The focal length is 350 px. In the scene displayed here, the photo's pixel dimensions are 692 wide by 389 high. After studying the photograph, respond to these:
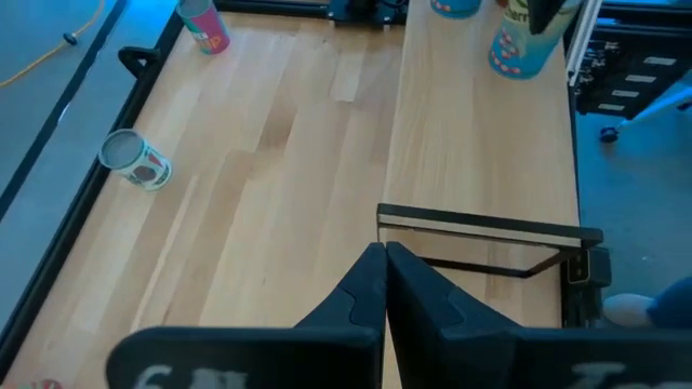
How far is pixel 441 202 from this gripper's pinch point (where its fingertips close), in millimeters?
271

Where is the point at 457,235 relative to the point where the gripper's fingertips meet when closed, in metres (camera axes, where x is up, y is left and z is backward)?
(-0.016, -0.095, -0.229)

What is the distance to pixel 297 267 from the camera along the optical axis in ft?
1.650

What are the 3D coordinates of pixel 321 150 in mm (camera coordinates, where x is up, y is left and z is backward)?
(78, 45, -575)

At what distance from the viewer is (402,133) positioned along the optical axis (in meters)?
0.404

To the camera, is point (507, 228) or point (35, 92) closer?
point (507, 228)

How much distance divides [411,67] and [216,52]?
42.8cm

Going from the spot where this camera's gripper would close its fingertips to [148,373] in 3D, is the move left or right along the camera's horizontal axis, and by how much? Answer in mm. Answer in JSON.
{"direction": "left", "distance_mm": 31}

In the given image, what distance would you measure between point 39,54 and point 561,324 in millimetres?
2785

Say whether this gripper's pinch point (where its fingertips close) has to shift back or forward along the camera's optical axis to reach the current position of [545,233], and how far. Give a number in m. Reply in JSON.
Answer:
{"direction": "forward", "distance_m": 0.204}

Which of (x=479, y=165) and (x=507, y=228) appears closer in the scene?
(x=507, y=228)

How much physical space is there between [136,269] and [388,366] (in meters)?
0.391

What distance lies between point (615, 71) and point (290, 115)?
0.607 meters

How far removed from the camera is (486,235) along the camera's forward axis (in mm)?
329

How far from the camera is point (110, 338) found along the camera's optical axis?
48.3cm

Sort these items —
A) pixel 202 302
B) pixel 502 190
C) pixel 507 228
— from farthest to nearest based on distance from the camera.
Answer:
pixel 202 302
pixel 502 190
pixel 507 228

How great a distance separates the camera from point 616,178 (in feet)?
4.427

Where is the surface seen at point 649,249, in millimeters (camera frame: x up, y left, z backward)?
(-181, -1070, -1233)

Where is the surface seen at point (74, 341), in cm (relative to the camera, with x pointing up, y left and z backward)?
(-20.2, 38.6, -48.6)

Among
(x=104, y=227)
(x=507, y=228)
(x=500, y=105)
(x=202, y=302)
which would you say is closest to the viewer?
(x=507, y=228)

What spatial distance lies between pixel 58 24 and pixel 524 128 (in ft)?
9.170

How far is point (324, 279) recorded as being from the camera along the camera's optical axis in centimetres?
49.3

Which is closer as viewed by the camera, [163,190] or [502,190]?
[502,190]

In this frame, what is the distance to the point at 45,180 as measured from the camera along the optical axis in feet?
5.417

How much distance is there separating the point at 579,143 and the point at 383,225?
142.3cm

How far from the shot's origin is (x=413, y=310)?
0.071 meters

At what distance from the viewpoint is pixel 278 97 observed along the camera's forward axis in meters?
0.627
